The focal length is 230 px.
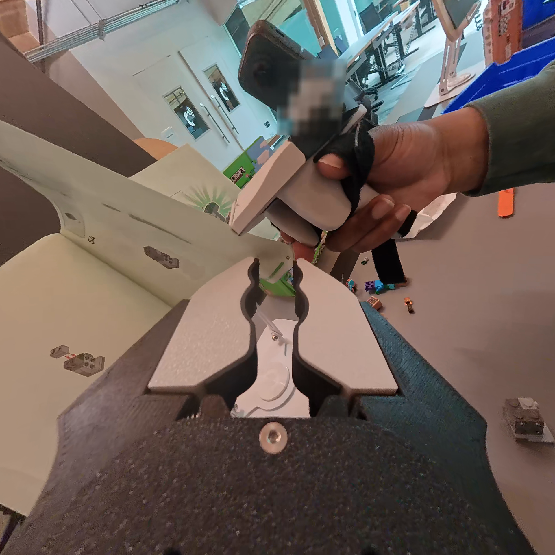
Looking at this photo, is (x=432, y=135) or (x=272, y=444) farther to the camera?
(x=432, y=135)

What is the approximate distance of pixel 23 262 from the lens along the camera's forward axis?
20.7 centimetres

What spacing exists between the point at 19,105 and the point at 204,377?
39.1cm

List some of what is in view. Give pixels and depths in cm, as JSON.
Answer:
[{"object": "grey table", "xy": [480, 345], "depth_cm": 26.1}, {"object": "grey assembly", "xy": [525, 420], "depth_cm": 17.0}, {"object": "manual", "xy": [90, 288], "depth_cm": 21.9}]

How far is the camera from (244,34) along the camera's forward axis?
473.7 cm

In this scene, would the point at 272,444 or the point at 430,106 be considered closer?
the point at 272,444

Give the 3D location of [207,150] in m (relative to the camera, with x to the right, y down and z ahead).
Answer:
(-1.401, -2.529, 4.636)

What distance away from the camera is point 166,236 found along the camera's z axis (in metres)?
0.158

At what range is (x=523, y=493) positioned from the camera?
18.2 centimetres

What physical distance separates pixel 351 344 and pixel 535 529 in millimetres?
248

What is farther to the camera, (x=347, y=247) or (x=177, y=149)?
(x=177, y=149)

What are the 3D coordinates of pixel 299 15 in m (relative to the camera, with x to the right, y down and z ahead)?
(0.431, -5.240, 4.662)

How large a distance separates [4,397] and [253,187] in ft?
0.841

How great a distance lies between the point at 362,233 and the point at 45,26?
208.07 inches

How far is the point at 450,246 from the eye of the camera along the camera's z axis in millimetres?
367

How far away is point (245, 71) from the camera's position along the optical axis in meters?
0.184

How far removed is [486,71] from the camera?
503mm

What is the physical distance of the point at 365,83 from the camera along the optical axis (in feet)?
13.346
